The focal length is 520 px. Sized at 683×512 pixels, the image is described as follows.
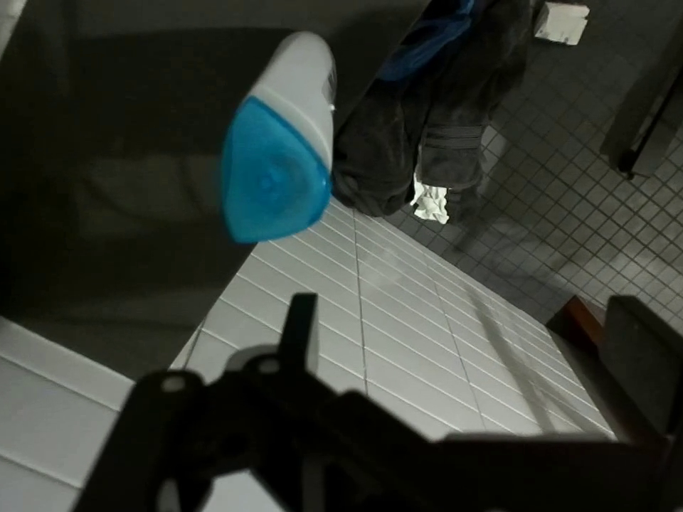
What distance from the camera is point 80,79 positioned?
355mm

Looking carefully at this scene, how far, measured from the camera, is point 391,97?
1248 mm

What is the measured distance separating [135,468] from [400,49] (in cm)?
106.5

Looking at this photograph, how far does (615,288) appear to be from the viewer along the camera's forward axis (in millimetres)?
1584

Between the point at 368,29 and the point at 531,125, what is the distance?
3.766ft

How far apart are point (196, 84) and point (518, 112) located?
1.171 meters

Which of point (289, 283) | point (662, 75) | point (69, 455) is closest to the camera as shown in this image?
point (69, 455)

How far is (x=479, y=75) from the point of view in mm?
1238

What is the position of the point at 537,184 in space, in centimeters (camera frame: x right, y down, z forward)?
(55.0, -20.1, 143.8)

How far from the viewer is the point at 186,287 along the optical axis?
0.424 meters

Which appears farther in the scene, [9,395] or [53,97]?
[9,395]

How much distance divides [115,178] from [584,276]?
1.497 meters

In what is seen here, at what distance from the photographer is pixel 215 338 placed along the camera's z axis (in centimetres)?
60.4

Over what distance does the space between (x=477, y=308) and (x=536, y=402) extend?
1.117 feet

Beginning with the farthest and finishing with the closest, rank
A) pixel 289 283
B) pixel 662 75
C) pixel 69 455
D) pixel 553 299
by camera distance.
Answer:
pixel 553 299, pixel 662 75, pixel 289 283, pixel 69 455

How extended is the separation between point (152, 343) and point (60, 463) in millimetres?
107

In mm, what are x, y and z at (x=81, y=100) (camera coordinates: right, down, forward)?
(-175, -105, 361)

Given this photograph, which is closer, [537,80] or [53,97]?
[53,97]

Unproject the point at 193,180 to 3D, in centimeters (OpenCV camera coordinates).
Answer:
(-10.8, -5.5, 38.5)

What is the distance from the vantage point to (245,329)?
2.148ft

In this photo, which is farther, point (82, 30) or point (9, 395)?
point (9, 395)

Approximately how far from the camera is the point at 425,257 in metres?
1.464

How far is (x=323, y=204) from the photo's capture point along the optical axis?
0.179 metres
